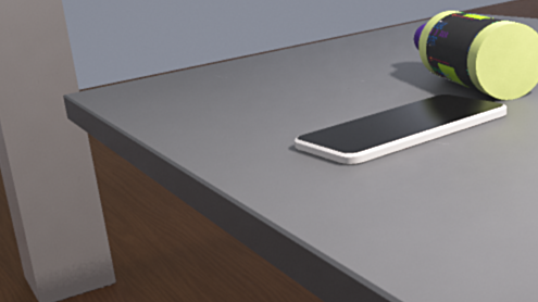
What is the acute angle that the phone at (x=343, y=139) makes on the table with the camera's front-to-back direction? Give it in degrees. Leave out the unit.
60
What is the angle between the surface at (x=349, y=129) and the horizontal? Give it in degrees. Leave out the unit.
0
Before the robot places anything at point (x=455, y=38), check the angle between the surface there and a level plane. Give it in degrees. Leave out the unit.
55
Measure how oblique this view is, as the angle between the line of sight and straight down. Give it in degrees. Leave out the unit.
74
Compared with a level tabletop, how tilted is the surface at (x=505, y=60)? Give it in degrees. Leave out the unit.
90
